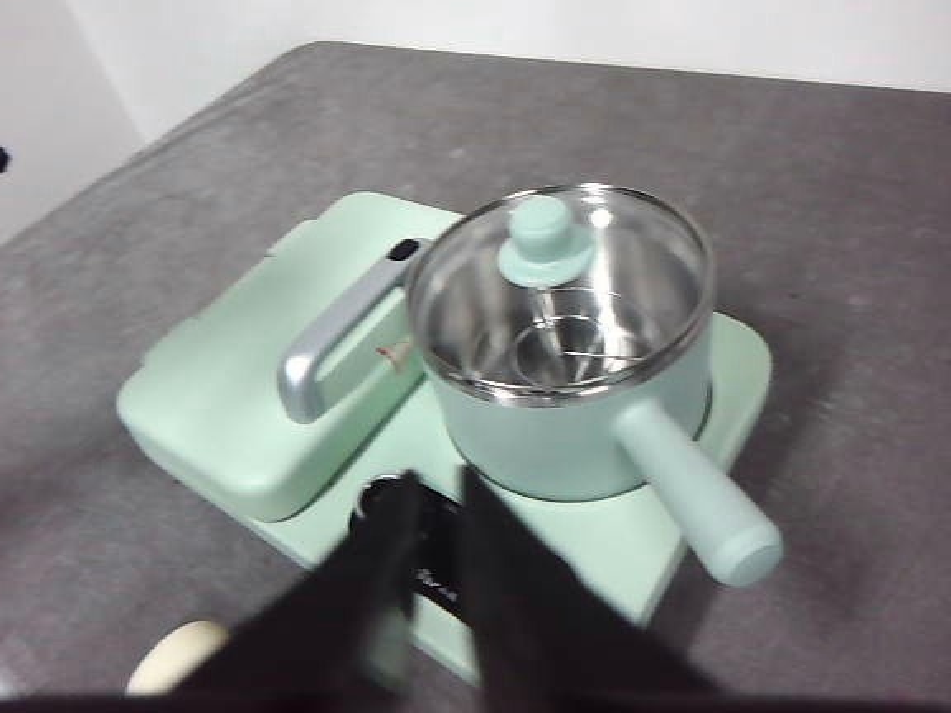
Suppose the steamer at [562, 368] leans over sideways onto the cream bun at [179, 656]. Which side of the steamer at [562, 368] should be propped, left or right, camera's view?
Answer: left
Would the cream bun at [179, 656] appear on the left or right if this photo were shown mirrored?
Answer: right
